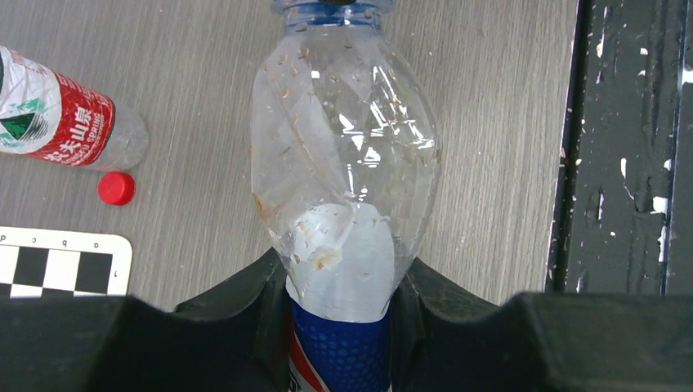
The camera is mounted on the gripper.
Operator: Is point (474, 211) nearer to the point the photo was taken from than point (193, 150)? Reply YES or NO.
Robot: YES
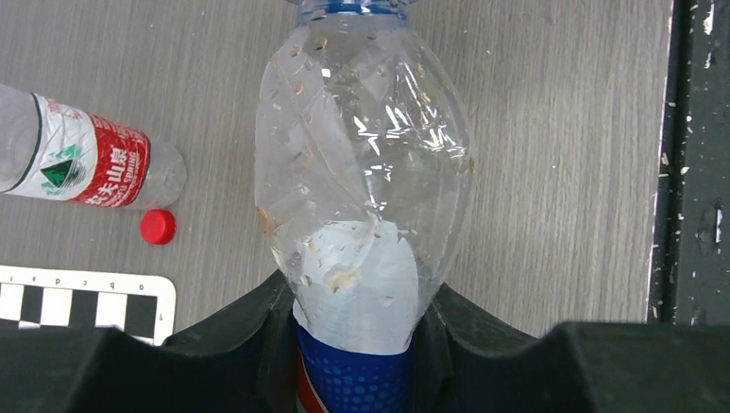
Operator: Is point (144, 391) nearer to the point the photo was taken from than point (516, 58)? Reply YES or NO.
Robot: YES
